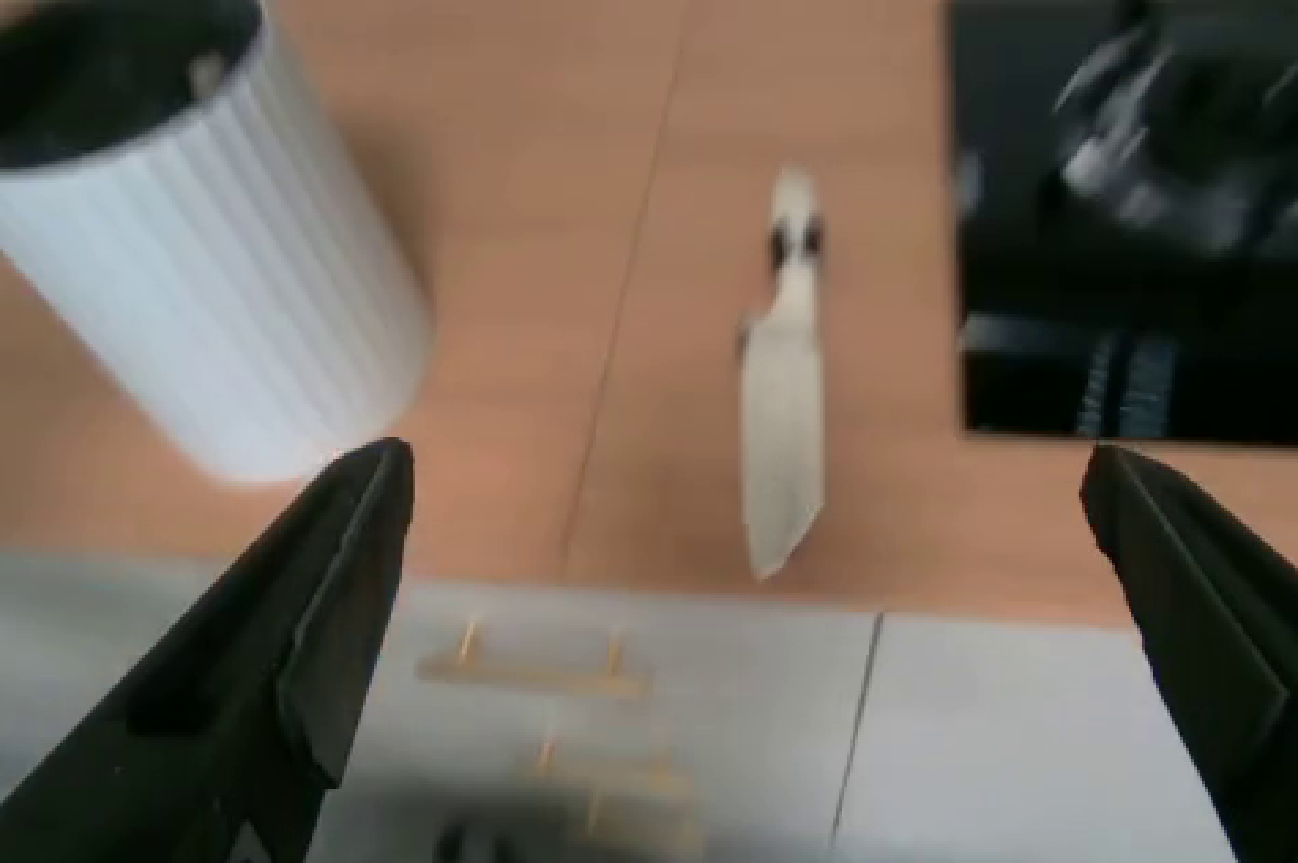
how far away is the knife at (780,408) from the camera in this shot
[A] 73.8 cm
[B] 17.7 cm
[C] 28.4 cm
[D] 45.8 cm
D
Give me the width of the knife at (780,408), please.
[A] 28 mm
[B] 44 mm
B
